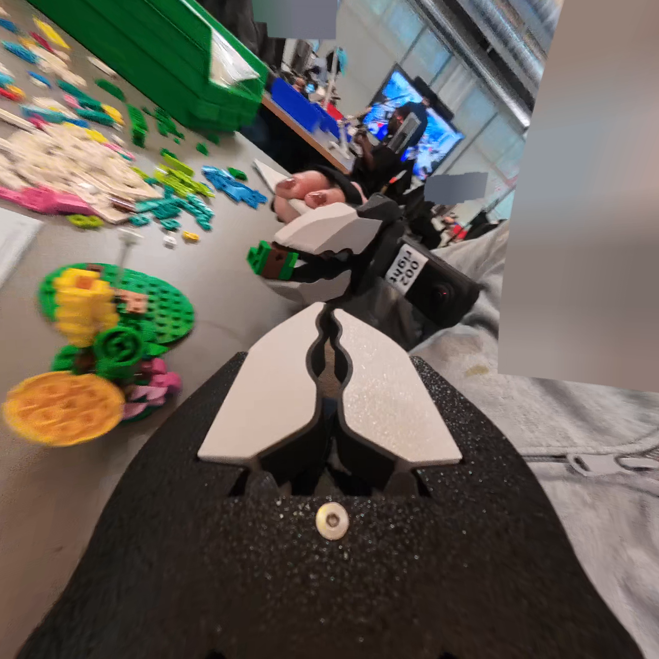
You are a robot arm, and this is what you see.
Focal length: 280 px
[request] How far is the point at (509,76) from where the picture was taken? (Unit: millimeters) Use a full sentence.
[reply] The distance between the lens and the point at (509,76) is 4402 mm.
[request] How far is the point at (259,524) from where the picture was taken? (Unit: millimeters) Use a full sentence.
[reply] The distance between the lens and the point at (259,524) is 49 mm.
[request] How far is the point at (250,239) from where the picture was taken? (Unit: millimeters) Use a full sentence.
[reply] The distance between the lens and the point at (250,239) is 334 mm.
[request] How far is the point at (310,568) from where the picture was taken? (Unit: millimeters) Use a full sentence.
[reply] The distance between the lens and the point at (310,568) is 44 mm.
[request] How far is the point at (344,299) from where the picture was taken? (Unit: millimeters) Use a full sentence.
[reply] The distance between the lens and the point at (344,299) is 242 mm.
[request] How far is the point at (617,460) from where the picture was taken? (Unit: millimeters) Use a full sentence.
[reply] The distance between the lens and the point at (617,460) is 149 mm.
